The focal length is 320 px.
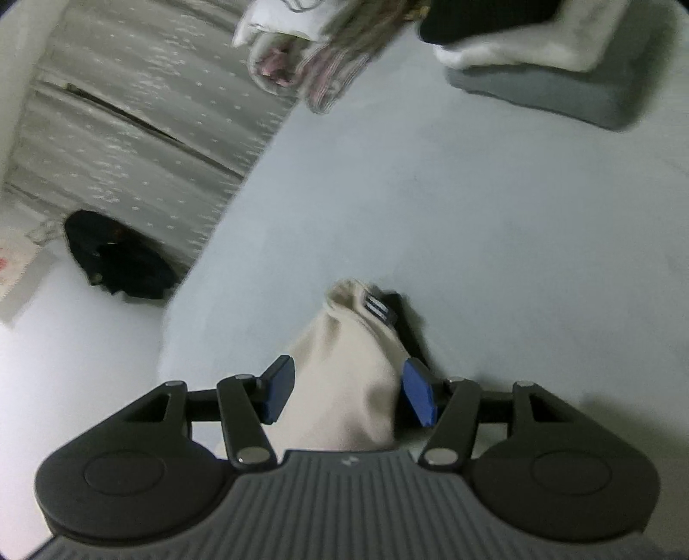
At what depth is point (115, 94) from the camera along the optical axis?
1.617m

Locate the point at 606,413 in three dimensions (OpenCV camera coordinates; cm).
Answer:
(12.2, 6.0, 10.5)

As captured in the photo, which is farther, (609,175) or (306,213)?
(306,213)

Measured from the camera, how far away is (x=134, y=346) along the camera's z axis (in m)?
2.060

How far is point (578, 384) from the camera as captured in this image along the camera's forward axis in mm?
123

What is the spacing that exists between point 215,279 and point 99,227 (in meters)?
1.990

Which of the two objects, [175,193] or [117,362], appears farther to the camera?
[175,193]

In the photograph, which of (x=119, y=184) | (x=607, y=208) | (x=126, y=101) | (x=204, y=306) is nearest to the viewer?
(x=607, y=208)

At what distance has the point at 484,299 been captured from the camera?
19.4 cm

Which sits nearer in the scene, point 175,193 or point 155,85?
point 155,85

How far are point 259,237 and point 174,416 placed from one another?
0.660 m

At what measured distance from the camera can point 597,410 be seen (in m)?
0.109

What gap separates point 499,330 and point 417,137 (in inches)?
10.05

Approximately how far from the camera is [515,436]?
58 mm

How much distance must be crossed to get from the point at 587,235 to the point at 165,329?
6.456 feet

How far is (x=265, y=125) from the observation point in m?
2.125

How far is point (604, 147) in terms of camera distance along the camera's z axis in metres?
0.147

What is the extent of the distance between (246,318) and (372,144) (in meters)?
0.353

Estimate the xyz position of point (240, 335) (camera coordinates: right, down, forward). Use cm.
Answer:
(-18.9, 8.8, 53.6)

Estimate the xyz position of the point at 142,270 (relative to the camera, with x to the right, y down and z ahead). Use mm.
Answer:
(-1678, -121, 2240)

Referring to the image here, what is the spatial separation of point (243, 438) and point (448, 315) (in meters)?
0.176

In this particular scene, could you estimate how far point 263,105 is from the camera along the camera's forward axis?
2.029m

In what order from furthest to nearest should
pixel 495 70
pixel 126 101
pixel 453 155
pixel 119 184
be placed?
pixel 119 184 > pixel 126 101 > pixel 453 155 > pixel 495 70
